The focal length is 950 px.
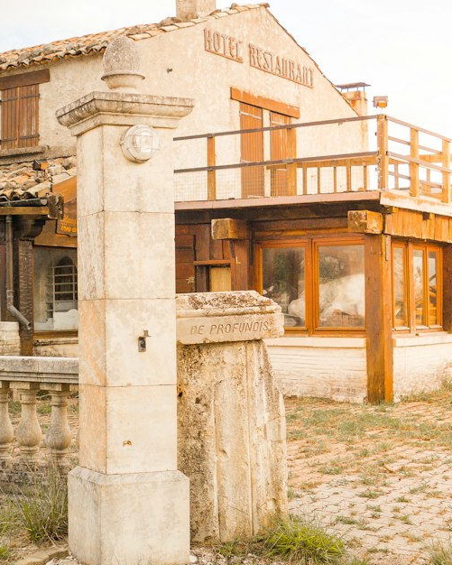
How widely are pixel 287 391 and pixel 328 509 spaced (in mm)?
8545

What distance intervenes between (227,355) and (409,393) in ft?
34.6

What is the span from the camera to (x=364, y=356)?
1517cm

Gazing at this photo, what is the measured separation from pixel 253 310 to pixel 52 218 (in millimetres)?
9849

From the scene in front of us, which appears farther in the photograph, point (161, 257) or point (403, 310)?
point (403, 310)

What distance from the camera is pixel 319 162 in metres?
15.7

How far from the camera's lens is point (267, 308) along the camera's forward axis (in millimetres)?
5795

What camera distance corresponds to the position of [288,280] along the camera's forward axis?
638 inches

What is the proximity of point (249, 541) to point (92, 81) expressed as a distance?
12766mm

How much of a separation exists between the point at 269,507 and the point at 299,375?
991cm

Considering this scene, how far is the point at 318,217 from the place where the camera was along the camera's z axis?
1556 centimetres

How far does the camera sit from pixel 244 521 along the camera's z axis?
574 cm

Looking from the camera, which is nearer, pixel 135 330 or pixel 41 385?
pixel 135 330

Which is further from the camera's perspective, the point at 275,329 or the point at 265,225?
the point at 265,225

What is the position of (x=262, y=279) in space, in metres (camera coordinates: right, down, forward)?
(0.63, -0.06, 16.40)

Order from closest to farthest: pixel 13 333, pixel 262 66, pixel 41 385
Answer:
pixel 41 385 < pixel 13 333 < pixel 262 66

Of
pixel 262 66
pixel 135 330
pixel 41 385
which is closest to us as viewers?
pixel 135 330

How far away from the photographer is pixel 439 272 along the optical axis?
1775 cm

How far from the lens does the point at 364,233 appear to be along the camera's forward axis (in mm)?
14429

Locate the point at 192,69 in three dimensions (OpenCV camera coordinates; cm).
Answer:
(-64, -410, 1808)

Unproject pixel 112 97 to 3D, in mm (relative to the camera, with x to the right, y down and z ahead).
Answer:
(-615, -1000, 5074)

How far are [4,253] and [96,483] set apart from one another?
11091 millimetres

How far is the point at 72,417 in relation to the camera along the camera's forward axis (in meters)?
12.0
